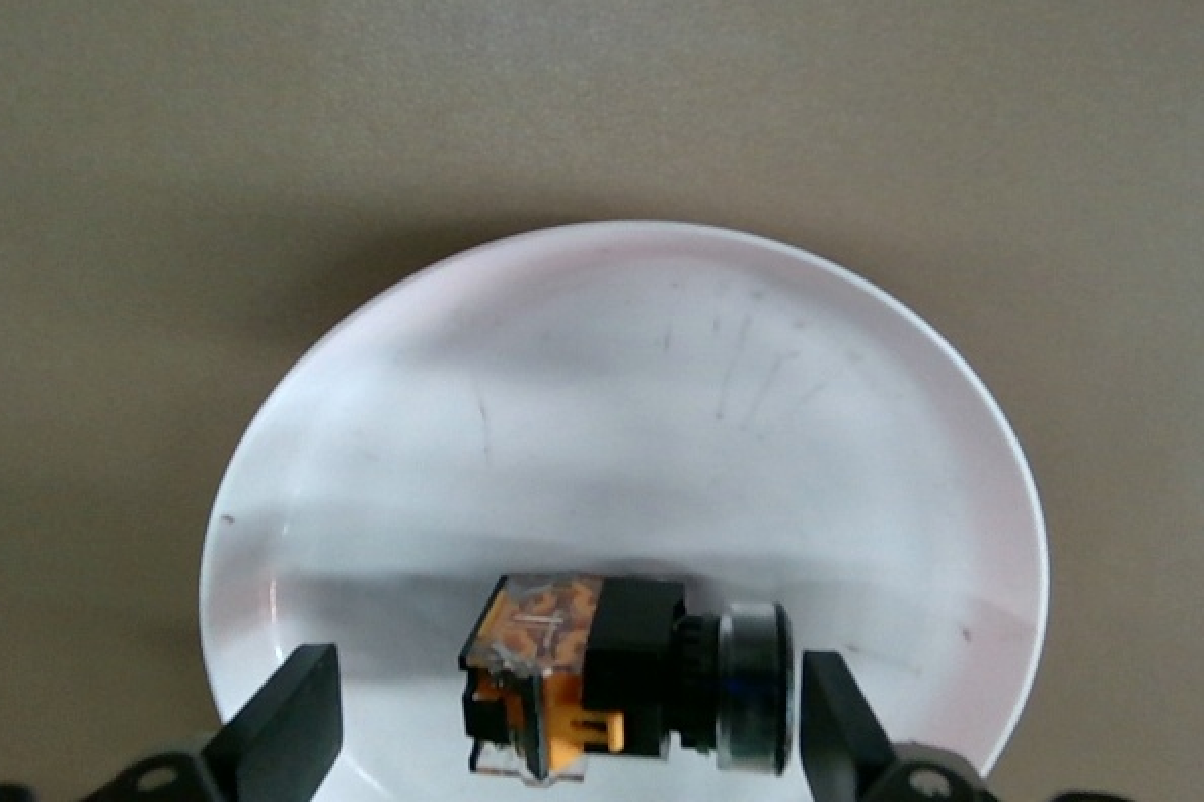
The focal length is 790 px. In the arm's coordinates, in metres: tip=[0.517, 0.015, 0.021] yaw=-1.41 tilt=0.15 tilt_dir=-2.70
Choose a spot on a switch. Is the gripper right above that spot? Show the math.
Switch: at (615, 697)
Spot straight below the gripper: (577, 669)
Gap right in the picture ≈ 0.007 m
Gap up in the picture ≈ 0.000 m
Picture right, in the arm's axes = (cos(yaw), sin(yaw)) = (cos(-1.41), sin(-1.41)) = (0.160, -0.987)
Picture up, in the arm's axes = (-sin(yaw), cos(yaw)) = (0.987, 0.160)
Move = gap right * picture right + gap up * picture up = 0.007 * (0.160, -0.987) + 0.000 * (0.987, 0.160) = (0.001, -0.007) m
Goal = tip + move = (0.517, 0.015) + (0.001, -0.007) = (0.518, 0.008) m
Distance to move = sqrt(0.001^2 + (-0.007)^2) = 0.007 m
Lined up (within 0.02 m)? 0.007 < 0.02, so yes
